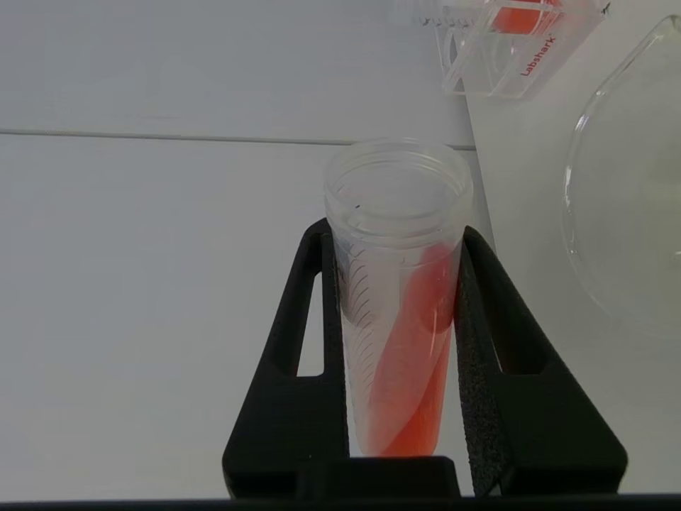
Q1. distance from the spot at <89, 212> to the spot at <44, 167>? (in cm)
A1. About 5.5 cm

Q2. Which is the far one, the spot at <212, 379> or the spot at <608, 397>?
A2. The spot at <212, 379>

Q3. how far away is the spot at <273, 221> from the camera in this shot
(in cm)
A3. About 39.3 cm

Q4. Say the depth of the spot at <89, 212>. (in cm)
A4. About 38.1 cm

